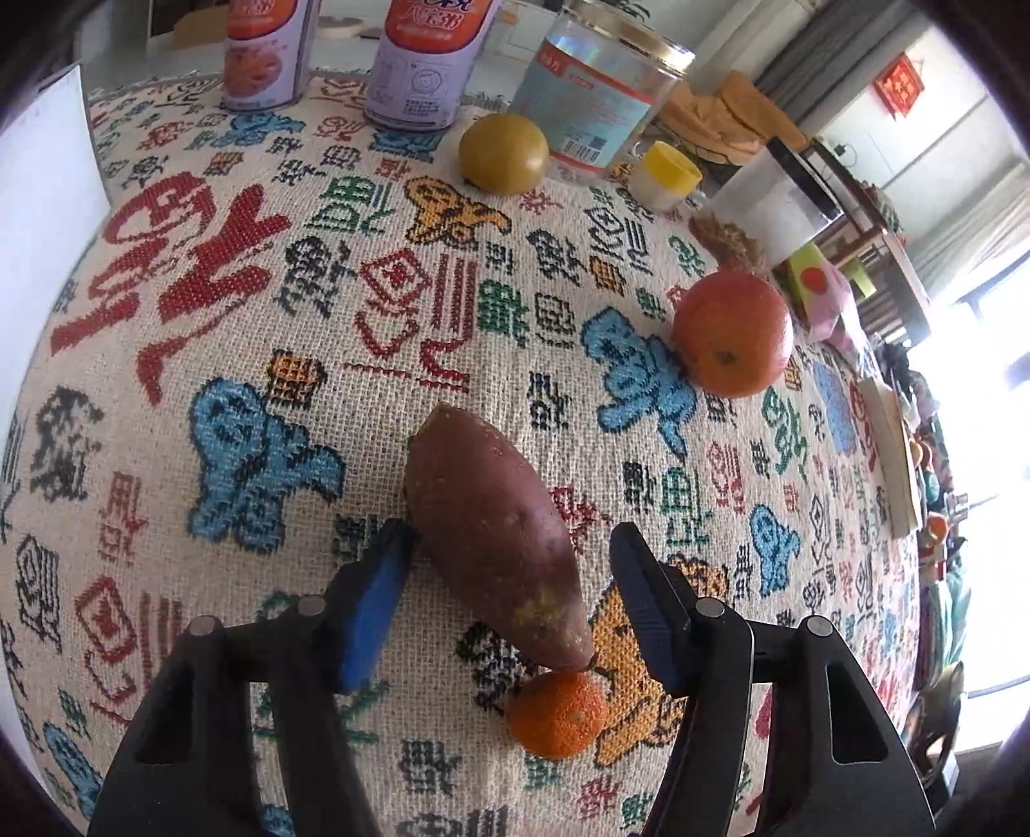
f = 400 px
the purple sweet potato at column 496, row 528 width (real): 0.04m.
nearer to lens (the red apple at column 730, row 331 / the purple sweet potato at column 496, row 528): The purple sweet potato.
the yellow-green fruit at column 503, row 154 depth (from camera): 0.17m.
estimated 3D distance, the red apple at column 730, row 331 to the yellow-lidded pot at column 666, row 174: 0.16m.
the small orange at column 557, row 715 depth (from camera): 0.10m.
